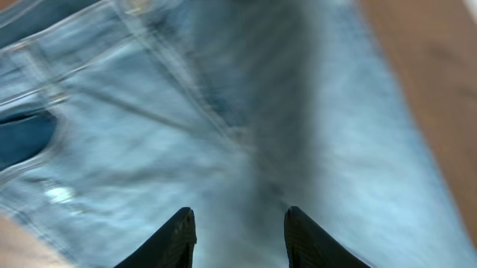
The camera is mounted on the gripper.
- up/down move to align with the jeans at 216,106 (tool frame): Down: 21mm
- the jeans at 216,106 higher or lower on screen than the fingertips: Higher
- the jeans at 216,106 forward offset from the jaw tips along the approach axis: 189mm
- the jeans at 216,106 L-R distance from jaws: Left: 26mm
